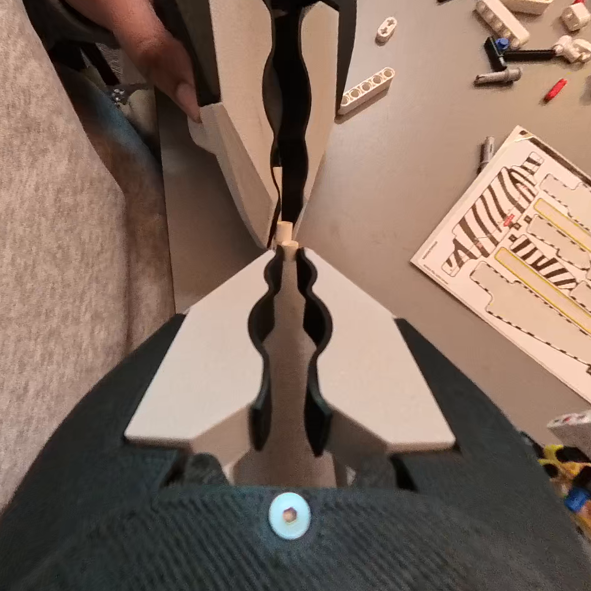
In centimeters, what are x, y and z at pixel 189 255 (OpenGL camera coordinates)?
(-5.7, 2.2, -18.1)

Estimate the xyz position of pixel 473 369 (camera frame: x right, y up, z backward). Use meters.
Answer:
(0.091, -0.037, -0.176)

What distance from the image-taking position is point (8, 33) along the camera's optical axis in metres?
0.143

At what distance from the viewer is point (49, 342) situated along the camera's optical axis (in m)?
0.152

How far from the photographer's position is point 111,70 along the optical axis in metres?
0.413

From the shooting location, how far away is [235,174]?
0.135 metres

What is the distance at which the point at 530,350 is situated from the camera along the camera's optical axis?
0.584ft

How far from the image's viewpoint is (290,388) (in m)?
0.173

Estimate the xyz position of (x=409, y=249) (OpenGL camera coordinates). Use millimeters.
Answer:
(62, 26, -185)

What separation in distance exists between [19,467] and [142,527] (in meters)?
0.139

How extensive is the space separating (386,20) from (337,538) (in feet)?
0.844

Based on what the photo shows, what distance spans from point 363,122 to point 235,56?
10.2 cm

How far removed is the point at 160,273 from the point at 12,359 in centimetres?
7.4

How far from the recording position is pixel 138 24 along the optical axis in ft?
0.431

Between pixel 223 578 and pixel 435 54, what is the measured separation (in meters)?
0.262

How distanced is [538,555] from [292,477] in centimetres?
13.1

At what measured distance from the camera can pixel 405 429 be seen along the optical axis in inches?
2.66

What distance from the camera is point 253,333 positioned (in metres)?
0.092
